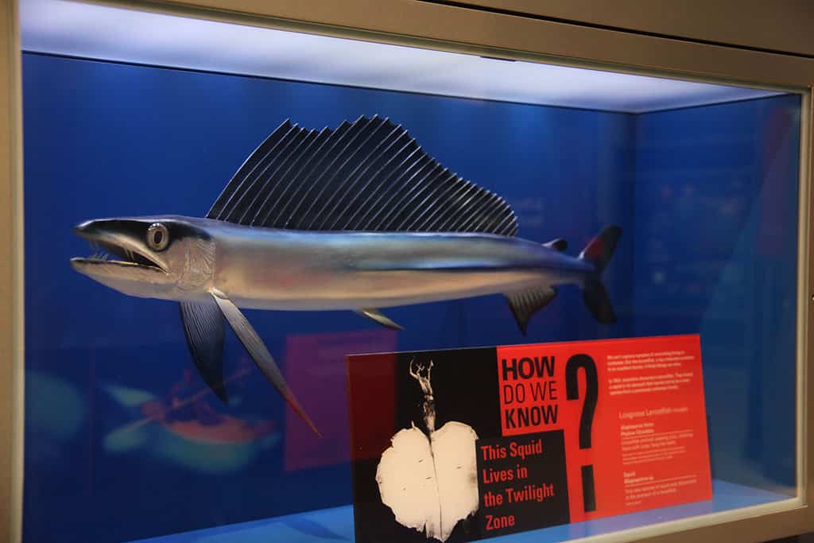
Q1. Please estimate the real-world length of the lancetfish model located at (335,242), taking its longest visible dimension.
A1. approximately 120.0cm

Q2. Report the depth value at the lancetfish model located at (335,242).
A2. approximately 289.6cm

